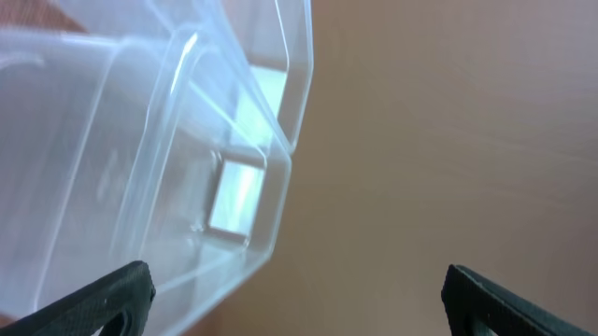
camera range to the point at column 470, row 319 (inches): 3.2
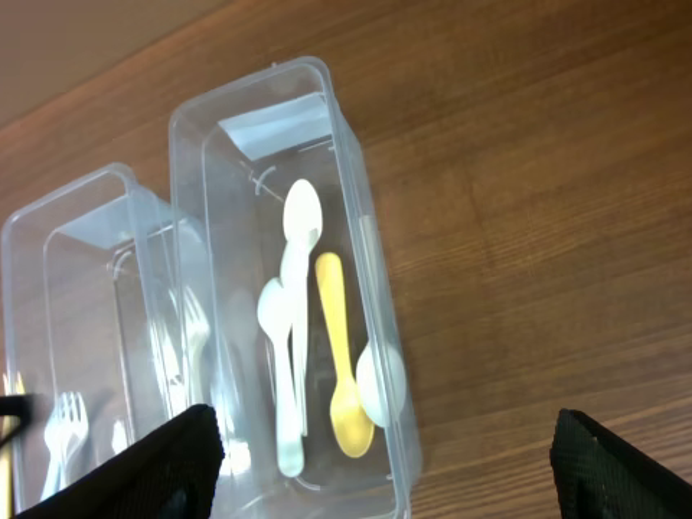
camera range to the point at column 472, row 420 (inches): 13.2
